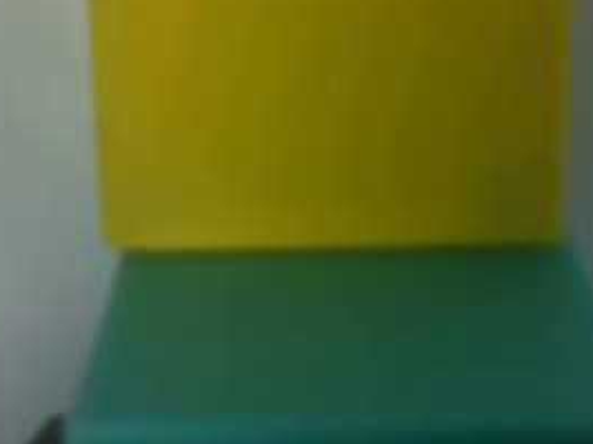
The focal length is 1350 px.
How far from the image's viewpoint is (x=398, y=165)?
0.114m

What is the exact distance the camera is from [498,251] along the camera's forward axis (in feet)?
0.393

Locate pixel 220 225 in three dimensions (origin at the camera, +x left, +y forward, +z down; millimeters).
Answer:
(6, 116, 0)

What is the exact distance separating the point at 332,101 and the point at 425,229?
0.014m

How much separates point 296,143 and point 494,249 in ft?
0.069

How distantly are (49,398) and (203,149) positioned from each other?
0.056 meters

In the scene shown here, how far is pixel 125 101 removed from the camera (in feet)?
0.364

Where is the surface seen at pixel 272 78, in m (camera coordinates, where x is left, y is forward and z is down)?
(0.002, 0.111, -0.012)

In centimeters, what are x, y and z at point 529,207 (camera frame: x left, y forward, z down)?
(-2.0, 11.6, -0.1)

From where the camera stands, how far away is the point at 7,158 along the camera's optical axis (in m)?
0.147

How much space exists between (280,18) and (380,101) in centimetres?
1.1

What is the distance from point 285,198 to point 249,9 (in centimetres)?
1.7

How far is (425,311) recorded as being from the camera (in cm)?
11.4

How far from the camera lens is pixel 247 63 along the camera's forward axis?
0.361 ft

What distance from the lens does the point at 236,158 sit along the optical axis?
113 millimetres

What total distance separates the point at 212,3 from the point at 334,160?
0.67 inches

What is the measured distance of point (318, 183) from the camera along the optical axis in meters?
0.114

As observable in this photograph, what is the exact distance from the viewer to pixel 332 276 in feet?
0.387
